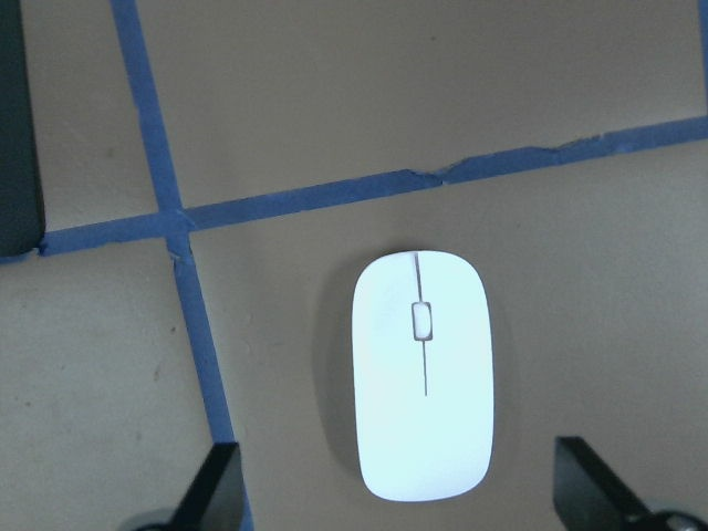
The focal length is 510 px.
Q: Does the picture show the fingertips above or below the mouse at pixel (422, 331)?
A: below
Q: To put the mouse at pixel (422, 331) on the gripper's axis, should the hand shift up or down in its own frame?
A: up
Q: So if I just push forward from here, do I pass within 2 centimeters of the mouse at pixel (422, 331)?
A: no
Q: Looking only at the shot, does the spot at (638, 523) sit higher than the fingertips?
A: no
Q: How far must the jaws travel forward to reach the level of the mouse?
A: 4.8 centimeters
